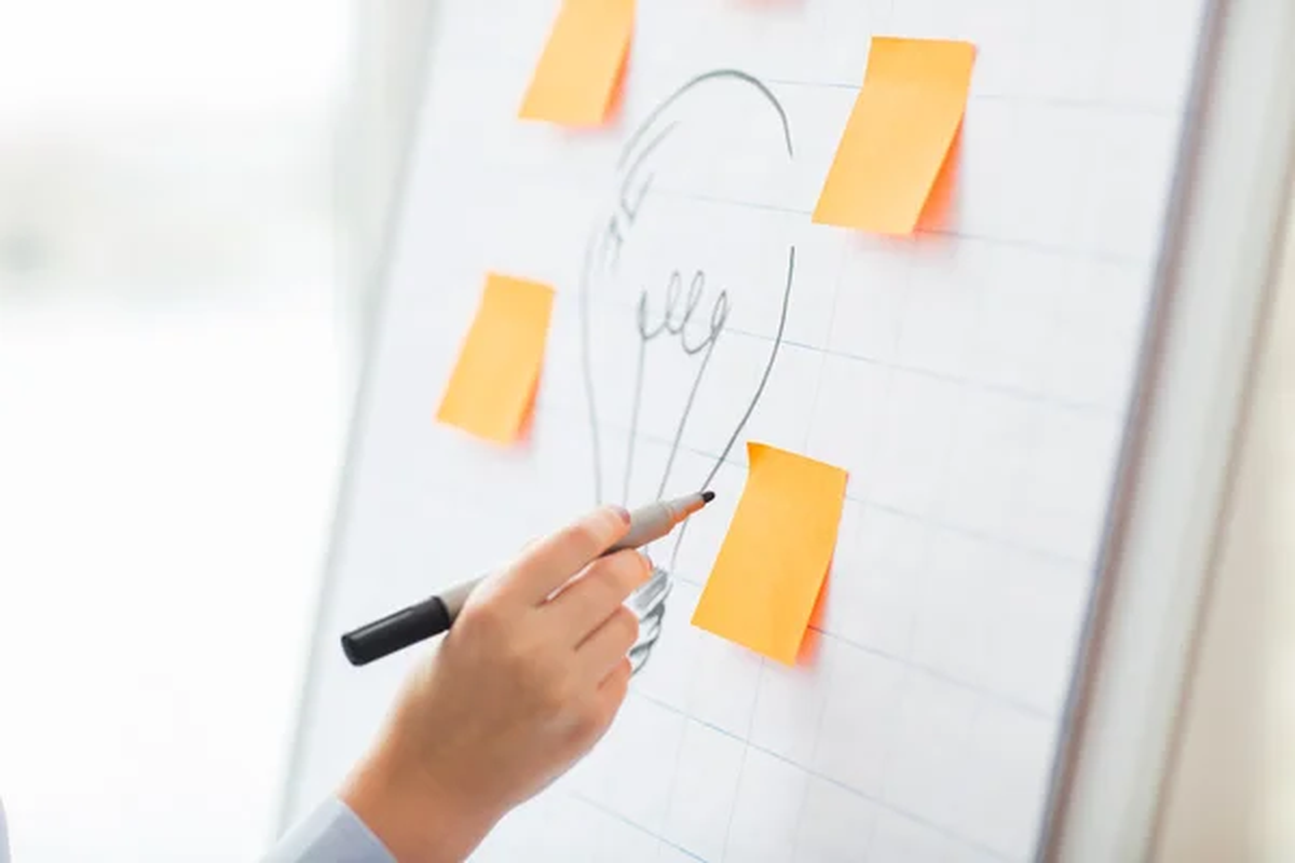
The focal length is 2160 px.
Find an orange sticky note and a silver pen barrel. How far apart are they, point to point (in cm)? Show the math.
Orange sticky note: pixel (773, 553), depth ≈ 78.9 cm
Silver pen barrel: pixel (637, 538), depth ≈ 77.4 cm
Difference in the image plane ≈ 5.0 cm
Depth difference = 78.9 − 77.4 = 1.5 cm
Distance = √(difference in the image plane² + depth difference²) = √(5.0² + 1.5²) = 5.2 cm
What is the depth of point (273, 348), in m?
1.08
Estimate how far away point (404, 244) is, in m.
0.99
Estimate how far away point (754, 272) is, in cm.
81.4
